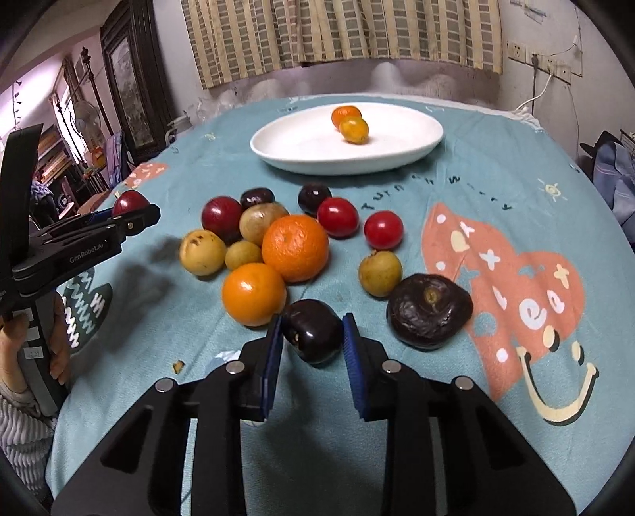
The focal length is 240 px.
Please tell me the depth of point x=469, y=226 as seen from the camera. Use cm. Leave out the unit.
16.9

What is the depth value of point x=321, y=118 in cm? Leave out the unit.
37.1

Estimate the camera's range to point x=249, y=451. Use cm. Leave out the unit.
9.1

